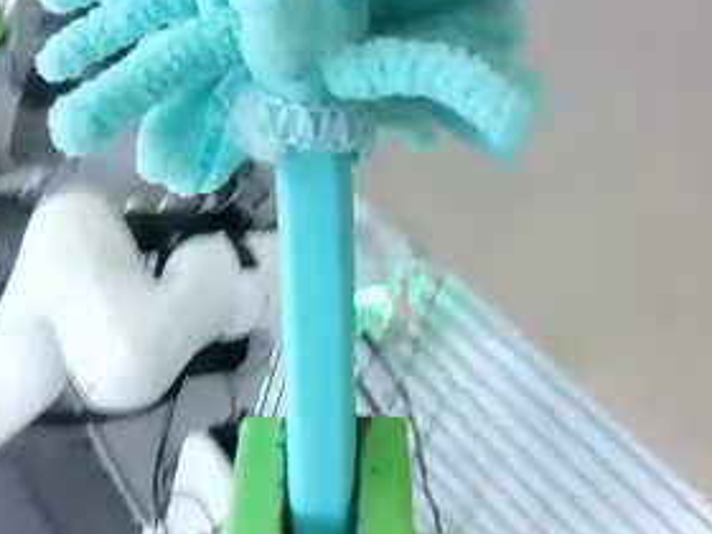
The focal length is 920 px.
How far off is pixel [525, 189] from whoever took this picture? 0.735 metres
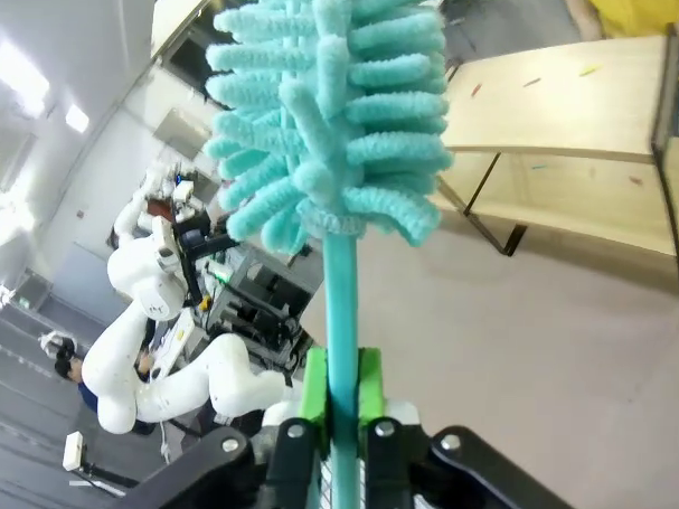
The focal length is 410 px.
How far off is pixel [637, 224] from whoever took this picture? 0.433 metres
